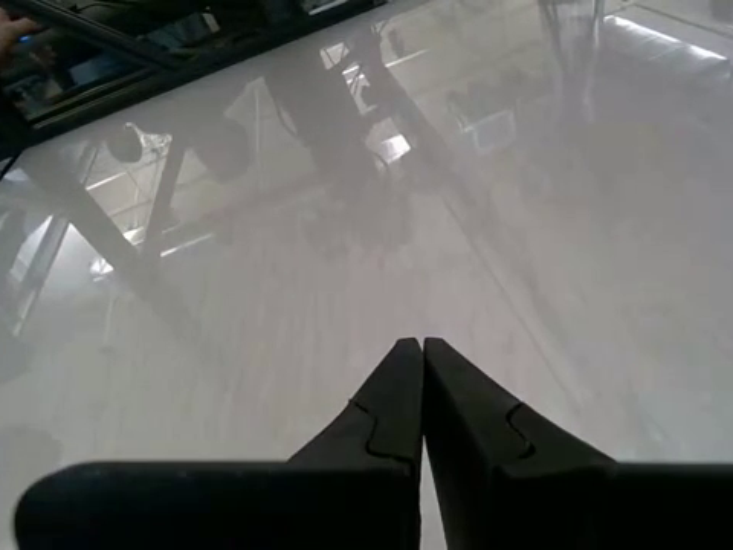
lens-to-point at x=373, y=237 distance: 28.4cm
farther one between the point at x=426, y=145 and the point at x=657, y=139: The point at x=426, y=145
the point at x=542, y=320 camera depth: 20.5cm
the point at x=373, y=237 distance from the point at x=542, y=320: 11.3cm
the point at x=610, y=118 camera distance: 29.1cm
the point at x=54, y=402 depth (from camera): 27.1cm
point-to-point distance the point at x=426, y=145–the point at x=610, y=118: 11.4cm
